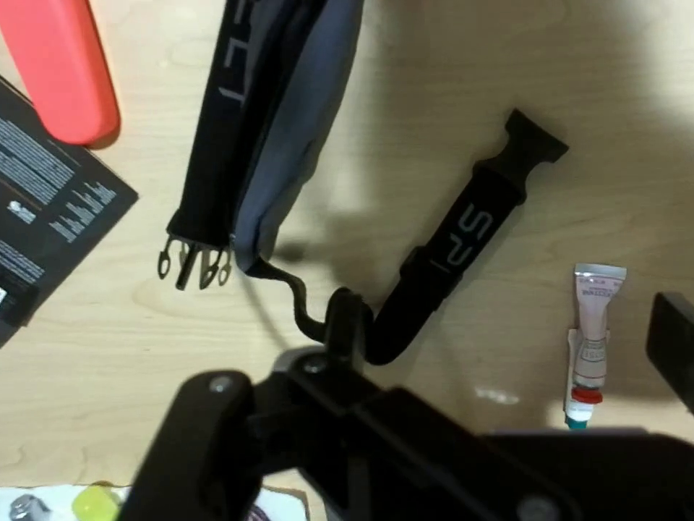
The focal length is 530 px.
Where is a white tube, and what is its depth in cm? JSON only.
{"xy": [598, 277], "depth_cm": 30.1}
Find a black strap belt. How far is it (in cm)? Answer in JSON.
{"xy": [440, 259], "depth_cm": 28.9}
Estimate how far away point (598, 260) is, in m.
0.301
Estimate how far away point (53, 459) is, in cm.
39.0
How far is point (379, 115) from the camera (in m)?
0.274
